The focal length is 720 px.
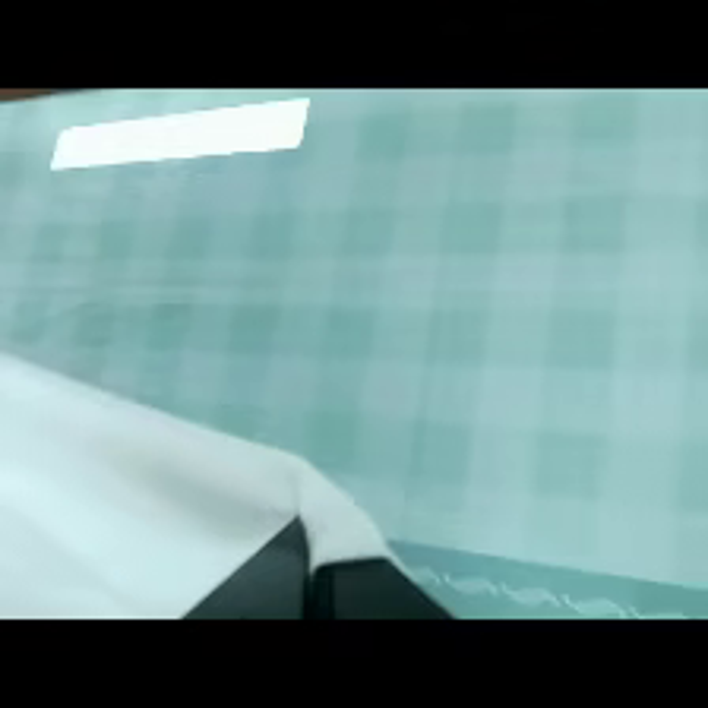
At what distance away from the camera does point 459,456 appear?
453 mm

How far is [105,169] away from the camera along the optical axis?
25.13 inches

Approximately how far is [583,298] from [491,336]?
0.193 feet

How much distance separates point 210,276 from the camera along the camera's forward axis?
0.57 metres

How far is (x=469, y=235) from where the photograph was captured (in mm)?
486

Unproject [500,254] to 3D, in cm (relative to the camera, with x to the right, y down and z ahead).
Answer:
(12.7, -9.1, 47.4)

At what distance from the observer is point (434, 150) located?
0.51 metres

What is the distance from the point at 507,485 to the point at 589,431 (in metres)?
0.06

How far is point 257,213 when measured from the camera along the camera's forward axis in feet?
1.84

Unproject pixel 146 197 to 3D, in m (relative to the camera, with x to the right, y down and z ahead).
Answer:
(-0.135, -0.165, 0.612)

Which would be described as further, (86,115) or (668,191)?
(86,115)

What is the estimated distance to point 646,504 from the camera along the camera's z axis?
15.84 inches

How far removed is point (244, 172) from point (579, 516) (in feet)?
1.17

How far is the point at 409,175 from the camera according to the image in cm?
51.5

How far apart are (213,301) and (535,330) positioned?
0.797ft

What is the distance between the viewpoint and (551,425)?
0.43 metres

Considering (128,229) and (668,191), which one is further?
(128,229)

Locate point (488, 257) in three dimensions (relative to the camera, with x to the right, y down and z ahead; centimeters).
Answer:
(11.9, -9.0, 47.7)

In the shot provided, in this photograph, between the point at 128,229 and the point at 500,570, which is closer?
the point at 500,570

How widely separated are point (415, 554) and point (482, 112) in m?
0.30

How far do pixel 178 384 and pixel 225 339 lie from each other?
5.1cm
